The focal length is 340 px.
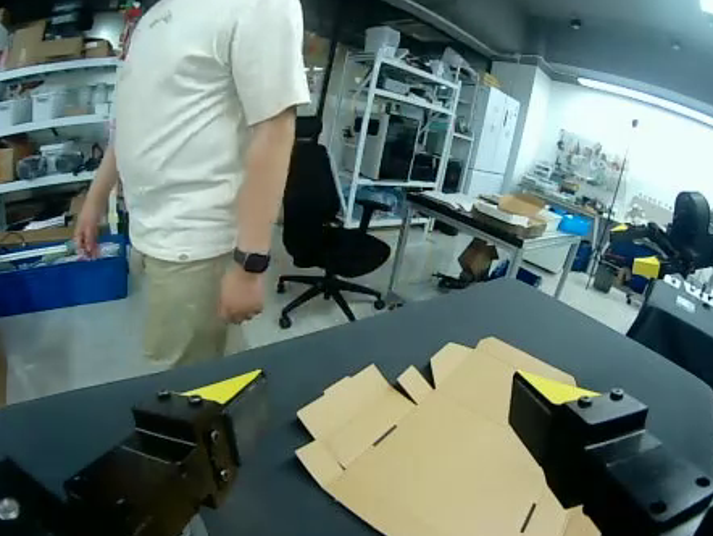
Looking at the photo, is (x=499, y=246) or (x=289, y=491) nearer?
(x=289, y=491)

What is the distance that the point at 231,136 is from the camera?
1.849ft

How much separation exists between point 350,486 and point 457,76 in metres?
3.767

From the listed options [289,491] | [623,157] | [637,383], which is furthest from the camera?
[623,157]

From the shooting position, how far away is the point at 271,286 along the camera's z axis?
216.2 centimetres

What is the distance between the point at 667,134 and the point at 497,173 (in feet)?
8.472

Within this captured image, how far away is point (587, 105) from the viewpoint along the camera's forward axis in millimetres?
3593

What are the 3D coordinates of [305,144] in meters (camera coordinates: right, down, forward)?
(-0.313, -0.731, 1.919)

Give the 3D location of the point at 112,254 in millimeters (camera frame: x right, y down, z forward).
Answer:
(-1421, -69, 1593)

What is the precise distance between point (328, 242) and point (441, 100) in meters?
2.428

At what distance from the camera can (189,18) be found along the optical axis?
418 mm

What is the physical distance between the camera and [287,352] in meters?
0.483

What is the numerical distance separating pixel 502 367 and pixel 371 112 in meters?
2.795

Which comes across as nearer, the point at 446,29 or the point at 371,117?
the point at 371,117

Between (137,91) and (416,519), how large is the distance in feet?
2.534

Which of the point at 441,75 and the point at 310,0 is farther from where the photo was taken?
the point at 441,75

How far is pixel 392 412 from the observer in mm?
402

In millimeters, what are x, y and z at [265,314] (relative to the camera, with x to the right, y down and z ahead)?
(-517, 260, 1865)

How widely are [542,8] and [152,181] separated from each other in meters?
4.770

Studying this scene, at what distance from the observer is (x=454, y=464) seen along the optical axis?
1.080ft

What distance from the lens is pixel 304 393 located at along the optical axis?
413mm

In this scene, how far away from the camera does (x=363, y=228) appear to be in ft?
6.769

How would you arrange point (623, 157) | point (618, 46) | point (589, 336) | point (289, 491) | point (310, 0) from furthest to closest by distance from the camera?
point (623, 157) → point (618, 46) → point (310, 0) → point (589, 336) → point (289, 491)
